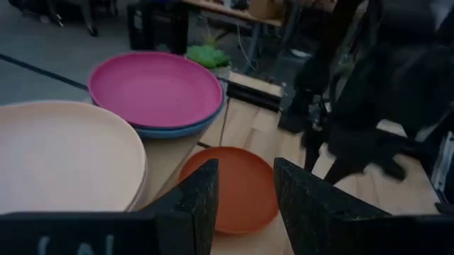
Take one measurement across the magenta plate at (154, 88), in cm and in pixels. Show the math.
Real span ≈ 19.1 cm
Edges: (88, 87), (222, 92)
Apparent span = √((222 - 88)² + (92 - 87)²) = 134 px
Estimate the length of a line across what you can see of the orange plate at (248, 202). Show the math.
Real span ≈ 19.3 cm
Edges: (207, 149), (263, 226)
Apparent span = √((263 - 207)² + (226 - 149)²) = 95 px
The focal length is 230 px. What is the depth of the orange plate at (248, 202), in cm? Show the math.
Depth = focal length · real span / apparent span = 230 · 19.3 / 95 = 46.7 cm
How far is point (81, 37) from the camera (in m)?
3.216
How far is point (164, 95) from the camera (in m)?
0.364
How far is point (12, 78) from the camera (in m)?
2.183
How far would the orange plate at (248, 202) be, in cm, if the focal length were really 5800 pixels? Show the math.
Depth = focal length · real span / apparent span = 5800 · 19.3 / 95 = 1178.3 cm
